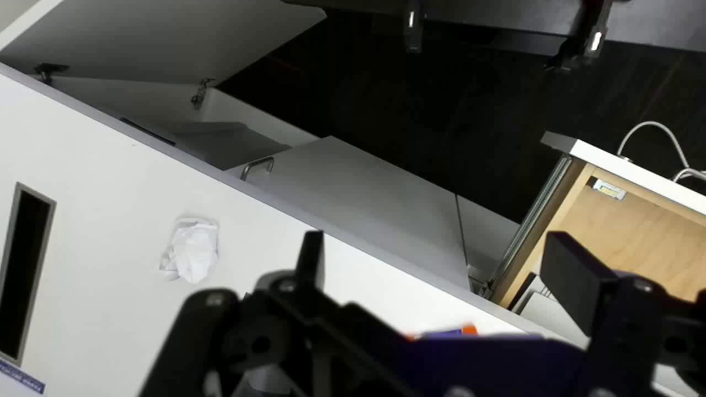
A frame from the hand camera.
depth to the surface at <148, 154> (cm):
54.7
the surface at <460, 357> distance to camera (cm):
8.5
the surface at <373, 216> z distance from camera (cm):
73.9
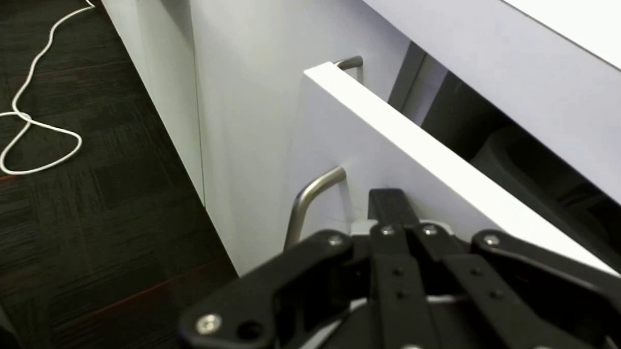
depth to the surface at <152, 79> (cm):
108.1
the surface at <602, 4> distance to camera (cm):
14.7
the surface at <399, 64> z distance from camera (cm):
24.8
